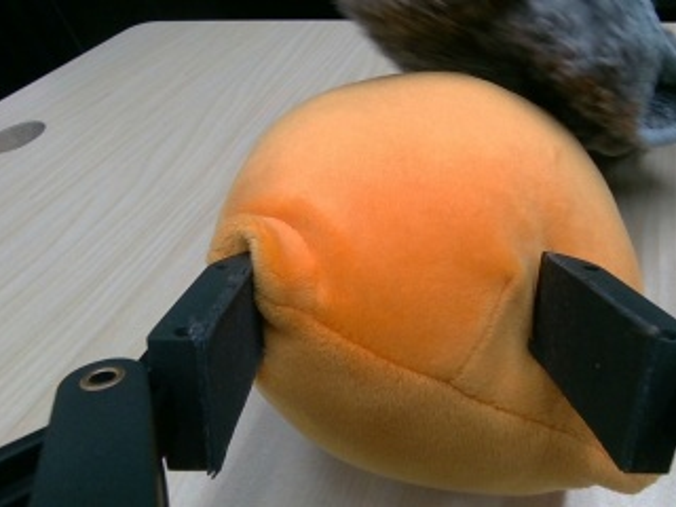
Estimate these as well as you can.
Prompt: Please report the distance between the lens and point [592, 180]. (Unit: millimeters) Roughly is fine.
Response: 103

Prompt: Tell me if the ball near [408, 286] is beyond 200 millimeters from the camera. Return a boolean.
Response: false

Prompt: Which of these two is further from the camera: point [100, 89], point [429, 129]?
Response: point [100, 89]

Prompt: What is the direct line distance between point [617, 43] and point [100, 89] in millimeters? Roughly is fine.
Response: 428

